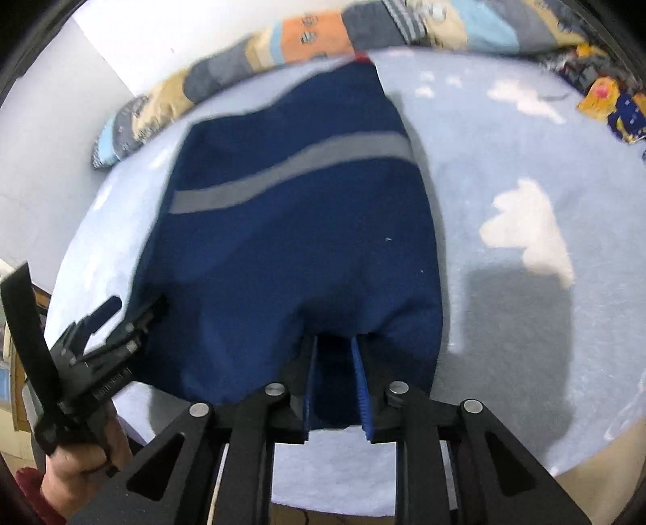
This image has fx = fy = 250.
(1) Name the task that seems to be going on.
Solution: Folding or handling clothing
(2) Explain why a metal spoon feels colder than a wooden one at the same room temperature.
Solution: Metal conducts heat away from your hand faster than wood does.
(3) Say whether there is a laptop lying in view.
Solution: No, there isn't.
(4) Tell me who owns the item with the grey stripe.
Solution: I can't tell from the photo who owns it.
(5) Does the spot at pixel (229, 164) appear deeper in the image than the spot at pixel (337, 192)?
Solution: Yes
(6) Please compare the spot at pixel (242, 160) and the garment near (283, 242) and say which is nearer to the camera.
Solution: garment near (283, 242)
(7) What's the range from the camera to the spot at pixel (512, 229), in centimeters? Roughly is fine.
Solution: 14
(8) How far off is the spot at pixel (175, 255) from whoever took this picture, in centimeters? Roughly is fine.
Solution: 15
